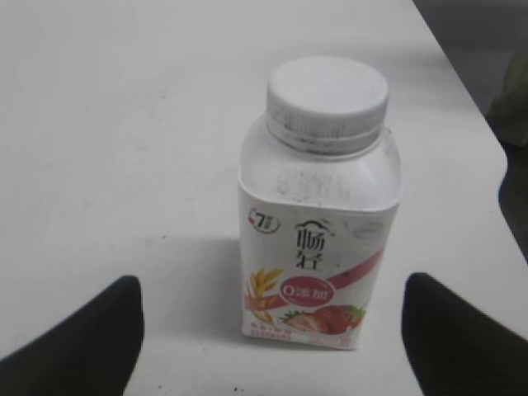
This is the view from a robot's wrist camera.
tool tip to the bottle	4 cm
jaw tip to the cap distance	6 cm
